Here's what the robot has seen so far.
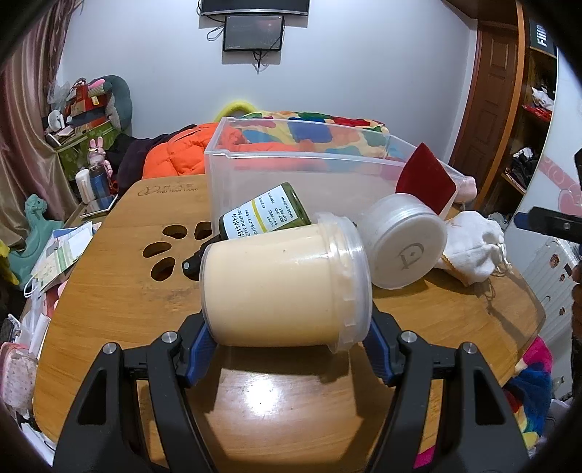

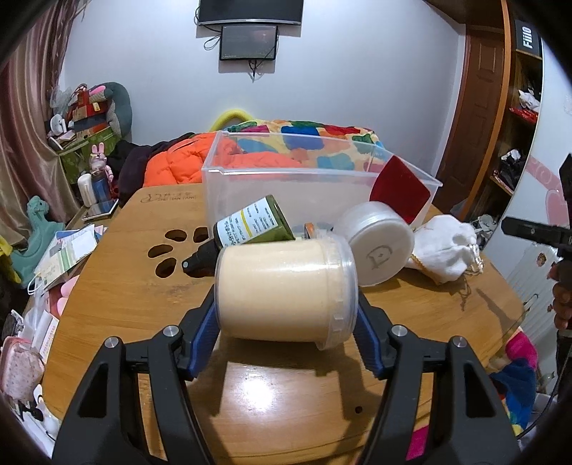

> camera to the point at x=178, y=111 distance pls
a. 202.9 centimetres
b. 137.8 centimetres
b. 137.8 centimetres
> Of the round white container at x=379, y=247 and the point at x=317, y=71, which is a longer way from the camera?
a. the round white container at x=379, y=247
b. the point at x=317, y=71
b. the point at x=317, y=71
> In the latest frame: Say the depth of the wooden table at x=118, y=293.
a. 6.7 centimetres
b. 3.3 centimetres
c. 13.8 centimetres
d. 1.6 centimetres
c. 13.8 centimetres
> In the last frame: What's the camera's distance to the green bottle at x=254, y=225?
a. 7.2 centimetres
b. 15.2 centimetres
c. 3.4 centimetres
b. 15.2 centimetres
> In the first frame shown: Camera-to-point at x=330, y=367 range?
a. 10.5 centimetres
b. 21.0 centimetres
a. 10.5 centimetres
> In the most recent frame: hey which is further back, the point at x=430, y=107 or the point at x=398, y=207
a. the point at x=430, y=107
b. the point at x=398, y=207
a. the point at x=430, y=107
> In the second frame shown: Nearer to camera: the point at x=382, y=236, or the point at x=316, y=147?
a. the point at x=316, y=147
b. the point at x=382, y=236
b. the point at x=382, y=236
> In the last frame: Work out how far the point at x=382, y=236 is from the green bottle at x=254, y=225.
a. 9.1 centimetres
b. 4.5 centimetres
a. 9.1 centimetres
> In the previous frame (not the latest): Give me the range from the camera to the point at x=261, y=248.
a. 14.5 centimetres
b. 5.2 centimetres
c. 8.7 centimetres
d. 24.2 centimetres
c. 8.7 centimetres
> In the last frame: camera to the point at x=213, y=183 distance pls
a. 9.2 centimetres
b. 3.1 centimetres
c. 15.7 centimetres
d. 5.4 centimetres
c. 15.7 centimetres
